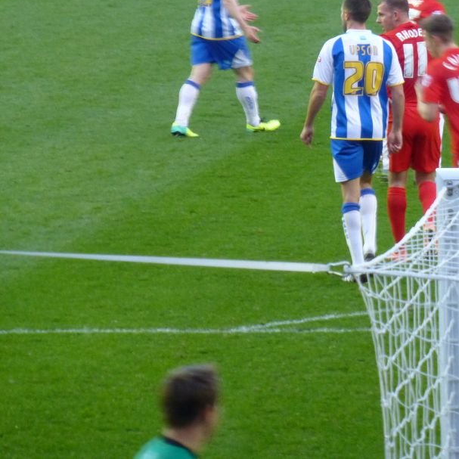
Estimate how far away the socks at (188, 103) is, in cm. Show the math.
Edge pixels: (193, 81), (178, 125)
Real size ≈ 38.4 cm
Apparent size = √((193 - 178)² + (125 - 81)²) = 46 px
Focal length ≈ 6490 px
Depth = focal length · real size / apparent size = 6490 · 38.4 / 46 = 5417.7 cm
